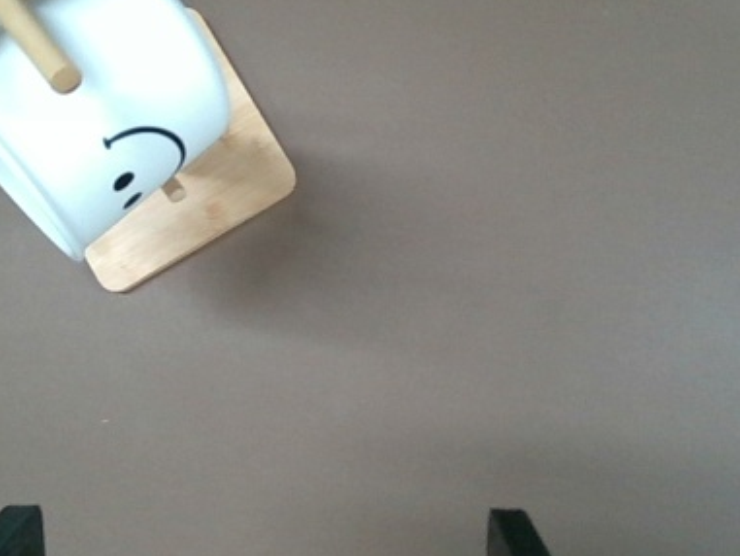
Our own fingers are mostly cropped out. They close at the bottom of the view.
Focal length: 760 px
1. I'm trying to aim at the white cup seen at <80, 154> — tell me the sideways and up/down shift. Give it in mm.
left 70 mm, up 92 mm
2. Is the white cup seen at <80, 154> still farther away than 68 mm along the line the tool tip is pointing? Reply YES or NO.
YES
